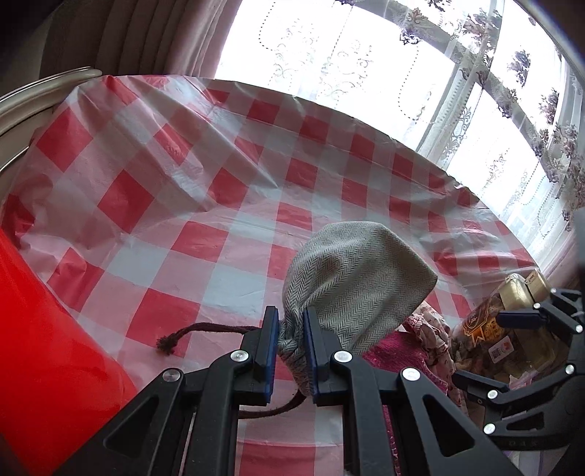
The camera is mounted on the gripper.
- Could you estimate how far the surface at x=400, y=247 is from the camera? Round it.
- 16 cm.
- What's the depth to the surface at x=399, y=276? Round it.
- 15 cm.
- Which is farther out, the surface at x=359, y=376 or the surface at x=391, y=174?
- The surface at x=391, y=174.
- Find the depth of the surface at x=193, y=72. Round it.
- 35 cm.
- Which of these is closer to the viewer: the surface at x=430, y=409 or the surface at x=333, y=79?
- The surface at x=430, y=409.
